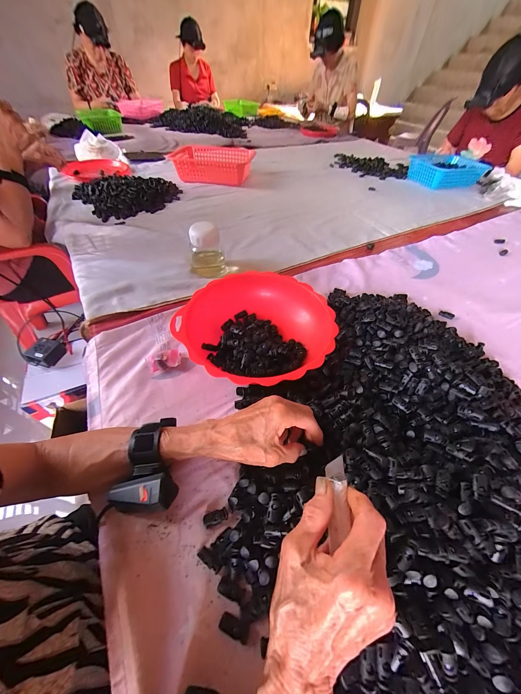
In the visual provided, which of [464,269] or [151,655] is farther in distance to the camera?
[464,269]

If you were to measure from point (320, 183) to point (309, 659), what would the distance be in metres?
1.279

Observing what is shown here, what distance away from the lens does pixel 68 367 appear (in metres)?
0.808

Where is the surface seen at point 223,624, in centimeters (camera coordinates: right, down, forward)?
(-3.5, 26.0, 23.5)

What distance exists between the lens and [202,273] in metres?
0.608

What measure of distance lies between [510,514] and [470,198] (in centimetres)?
122.6

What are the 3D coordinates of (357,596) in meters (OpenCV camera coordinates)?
(0.061, 0.159, 0.160)

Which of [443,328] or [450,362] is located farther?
[443,328]

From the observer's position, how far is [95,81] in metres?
1.550

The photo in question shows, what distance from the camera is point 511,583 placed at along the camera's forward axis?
0.233 meters

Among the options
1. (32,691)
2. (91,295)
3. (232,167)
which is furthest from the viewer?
(232,167)

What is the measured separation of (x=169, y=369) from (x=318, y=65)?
2.153m

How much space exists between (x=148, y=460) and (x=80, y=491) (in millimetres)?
99

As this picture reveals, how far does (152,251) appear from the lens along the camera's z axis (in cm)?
63.9

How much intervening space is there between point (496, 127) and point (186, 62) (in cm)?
192.8

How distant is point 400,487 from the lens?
0.268 meters

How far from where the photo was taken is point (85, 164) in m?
1.010

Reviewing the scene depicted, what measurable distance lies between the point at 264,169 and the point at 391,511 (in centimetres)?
128.2

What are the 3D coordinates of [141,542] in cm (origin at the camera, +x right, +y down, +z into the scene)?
(-12.9, 21.2, 27.3)

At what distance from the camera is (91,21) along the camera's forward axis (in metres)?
1.336

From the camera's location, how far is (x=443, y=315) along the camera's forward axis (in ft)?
1.734

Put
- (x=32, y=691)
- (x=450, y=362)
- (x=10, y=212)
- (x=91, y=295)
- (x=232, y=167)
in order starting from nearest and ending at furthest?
1. (x=32, y=691)
2. (x=450, y=362)
3. (x=91, y=295)
4. (x=10, y=212)
5. (x=232, y=167)

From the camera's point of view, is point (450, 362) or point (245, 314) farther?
point (245, 314)
